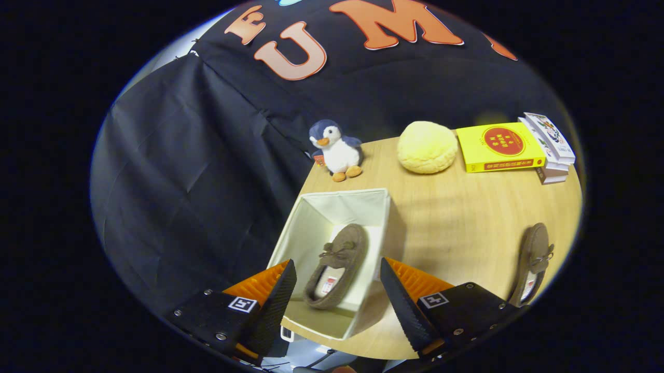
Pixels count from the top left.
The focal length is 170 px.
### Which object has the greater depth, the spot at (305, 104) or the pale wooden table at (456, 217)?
The spot at (305, 104)

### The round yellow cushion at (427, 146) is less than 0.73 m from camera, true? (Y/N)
Y

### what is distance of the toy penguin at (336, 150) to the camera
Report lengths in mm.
Around 495 mm

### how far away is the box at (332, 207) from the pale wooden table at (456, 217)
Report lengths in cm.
Around 27.1 cm

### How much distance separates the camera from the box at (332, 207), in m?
Around 0.340 m

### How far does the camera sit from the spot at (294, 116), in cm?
Around 79.1 cm

